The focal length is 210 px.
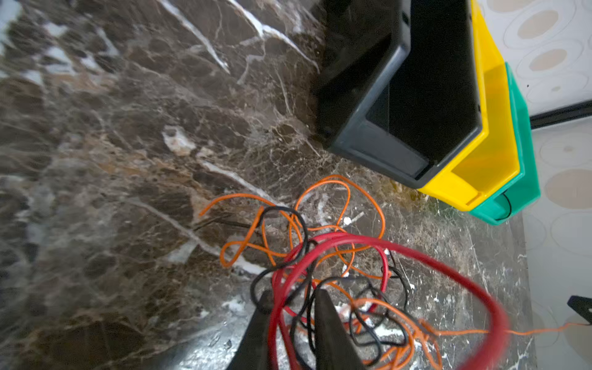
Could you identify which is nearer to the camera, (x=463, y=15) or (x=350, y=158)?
(x=350, y=158)

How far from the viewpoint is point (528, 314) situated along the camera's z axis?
476 mm

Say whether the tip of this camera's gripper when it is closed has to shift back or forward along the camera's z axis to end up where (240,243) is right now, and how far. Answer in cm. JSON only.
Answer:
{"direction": "forward", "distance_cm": 3.3}

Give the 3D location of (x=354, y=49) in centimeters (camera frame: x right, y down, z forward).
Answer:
(4.0, -8.3, 13.5)

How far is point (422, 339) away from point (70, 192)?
1.015 feet

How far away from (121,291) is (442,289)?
0.33 m

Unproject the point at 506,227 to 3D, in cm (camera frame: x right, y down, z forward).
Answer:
(48.1, 9.0, 46.6)

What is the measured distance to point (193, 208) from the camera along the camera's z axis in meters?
0.12

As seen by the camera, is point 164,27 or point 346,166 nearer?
point 164,27

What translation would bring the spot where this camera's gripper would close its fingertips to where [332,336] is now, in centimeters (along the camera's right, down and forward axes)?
(1.3, -0.6, -2.8)

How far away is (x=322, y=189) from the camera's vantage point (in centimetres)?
16.9

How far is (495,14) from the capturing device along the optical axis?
0.45 metres

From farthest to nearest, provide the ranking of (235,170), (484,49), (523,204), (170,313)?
1. (523,204)
2. (484,49)
3. (235,170)
4. (170,313)

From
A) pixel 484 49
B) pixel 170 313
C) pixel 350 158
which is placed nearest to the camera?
pixel 170 313

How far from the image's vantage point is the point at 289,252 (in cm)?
14.4

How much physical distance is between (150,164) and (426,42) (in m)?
0.27

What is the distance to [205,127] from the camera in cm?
12.4

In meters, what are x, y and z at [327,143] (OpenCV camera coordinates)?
(0.023, -0.026, 0.139)

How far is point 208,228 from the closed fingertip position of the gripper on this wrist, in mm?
60

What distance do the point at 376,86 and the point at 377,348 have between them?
0.20m

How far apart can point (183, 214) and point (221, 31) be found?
0.11 meters

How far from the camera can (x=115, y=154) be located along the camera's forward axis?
99 millimetres

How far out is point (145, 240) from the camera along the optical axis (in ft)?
0.33

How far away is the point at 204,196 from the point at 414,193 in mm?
239

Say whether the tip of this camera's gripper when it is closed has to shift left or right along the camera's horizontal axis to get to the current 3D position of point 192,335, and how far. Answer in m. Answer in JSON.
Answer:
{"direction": "left", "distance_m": 0.052}

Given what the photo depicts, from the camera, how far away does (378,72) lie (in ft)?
0.37
